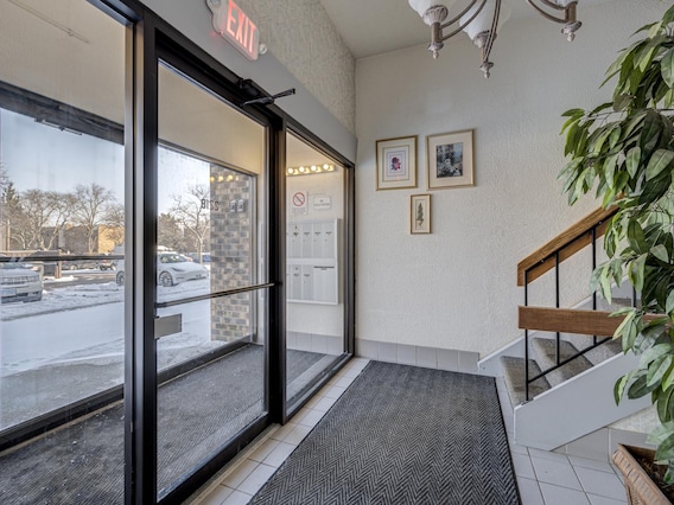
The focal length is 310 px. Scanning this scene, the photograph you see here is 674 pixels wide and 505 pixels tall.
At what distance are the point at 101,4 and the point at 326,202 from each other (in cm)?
243

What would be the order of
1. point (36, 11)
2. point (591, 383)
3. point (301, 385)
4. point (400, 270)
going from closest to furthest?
point (36, 11), point (591, 383), point (301, 385), point (400, 270)

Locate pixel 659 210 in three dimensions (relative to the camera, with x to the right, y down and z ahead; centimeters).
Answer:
(112, -15, 105)

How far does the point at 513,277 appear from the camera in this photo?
2908 millimetres

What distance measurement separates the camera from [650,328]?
107 cm

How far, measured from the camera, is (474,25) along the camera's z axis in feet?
5.61

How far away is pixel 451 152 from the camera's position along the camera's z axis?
3.09 metres

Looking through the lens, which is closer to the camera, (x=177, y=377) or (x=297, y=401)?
(x=177, y=377)

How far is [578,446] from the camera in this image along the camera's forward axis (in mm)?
1841

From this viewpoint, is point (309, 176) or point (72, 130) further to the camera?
point (309, 176)

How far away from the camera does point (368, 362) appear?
132 inches

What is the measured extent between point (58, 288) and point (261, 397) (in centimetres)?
139

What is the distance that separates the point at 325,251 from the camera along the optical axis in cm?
343

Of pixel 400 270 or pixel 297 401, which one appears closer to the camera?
pixel 297 401

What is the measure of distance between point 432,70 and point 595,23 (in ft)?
4.59

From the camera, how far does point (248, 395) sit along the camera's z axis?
2288mm

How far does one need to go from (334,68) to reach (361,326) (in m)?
2.67

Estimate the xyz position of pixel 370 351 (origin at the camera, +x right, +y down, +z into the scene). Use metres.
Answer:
(0.38, 1.10, 3.46)

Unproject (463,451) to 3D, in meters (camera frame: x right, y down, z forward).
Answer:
(0.79, 1.23, 1.91)

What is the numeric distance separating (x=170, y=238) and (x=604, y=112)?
366 centimetres

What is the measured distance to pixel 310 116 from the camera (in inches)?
101

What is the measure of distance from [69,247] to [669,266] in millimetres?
2740

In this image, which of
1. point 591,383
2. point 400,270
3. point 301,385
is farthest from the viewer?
point 400,270
